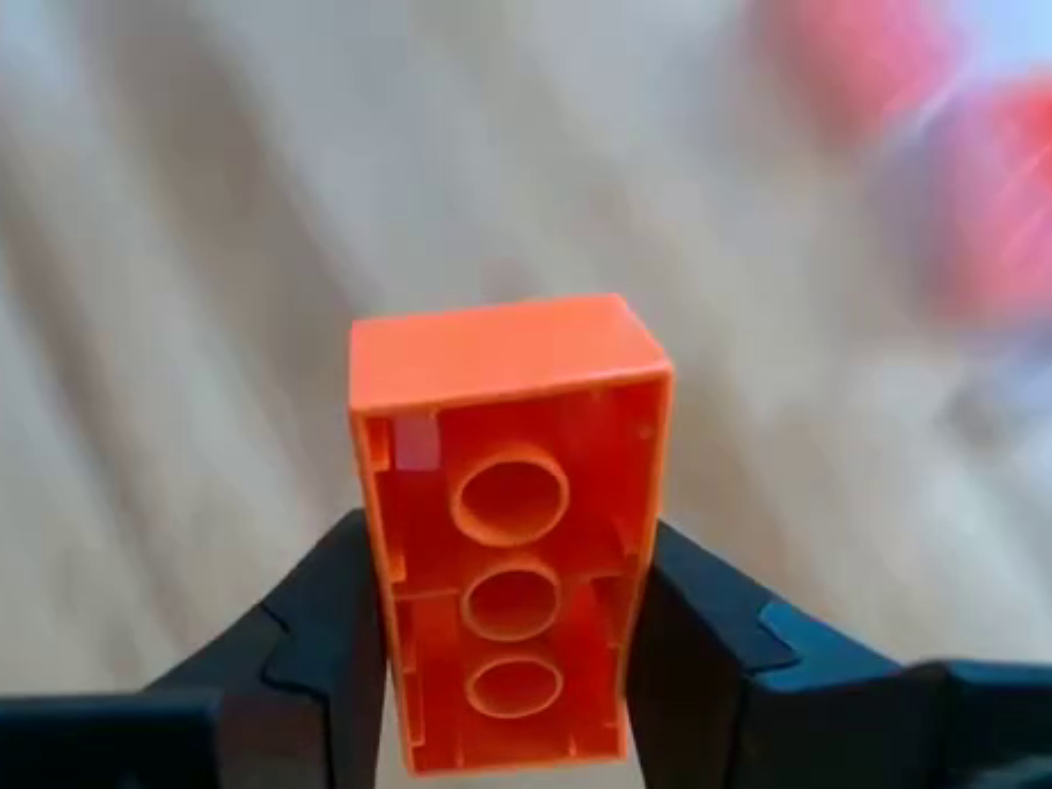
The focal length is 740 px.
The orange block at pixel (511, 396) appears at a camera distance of 7.2 centimetres.
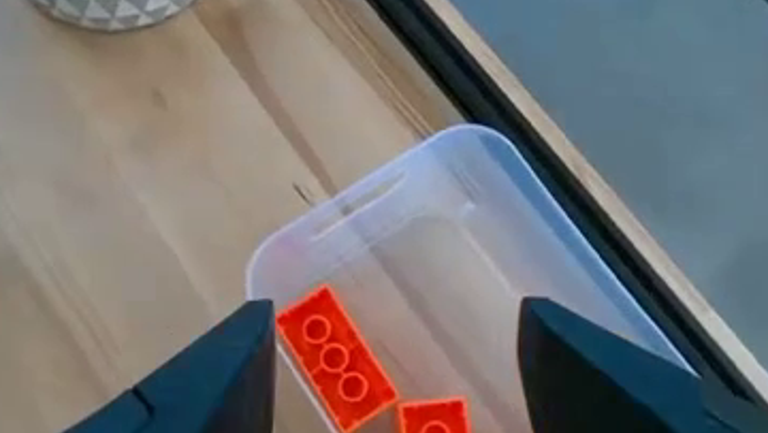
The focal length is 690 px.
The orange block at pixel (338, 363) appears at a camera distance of 33.9 centimetres.
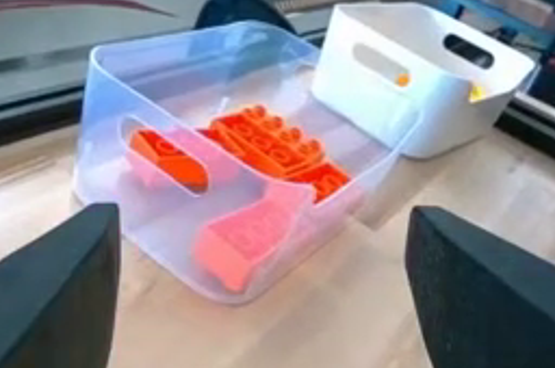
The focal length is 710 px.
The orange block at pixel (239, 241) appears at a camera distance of 33.0 centimetres.
